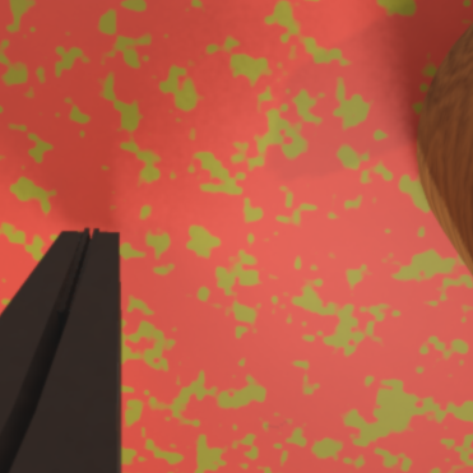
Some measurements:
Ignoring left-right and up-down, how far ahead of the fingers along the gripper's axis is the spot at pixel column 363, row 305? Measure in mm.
Estimated 13 millimetres.
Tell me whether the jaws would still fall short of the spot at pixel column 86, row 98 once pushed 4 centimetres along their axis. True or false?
false
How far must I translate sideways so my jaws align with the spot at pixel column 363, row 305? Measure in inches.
From here, 2 inches right.
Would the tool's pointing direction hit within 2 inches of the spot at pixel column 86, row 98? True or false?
true
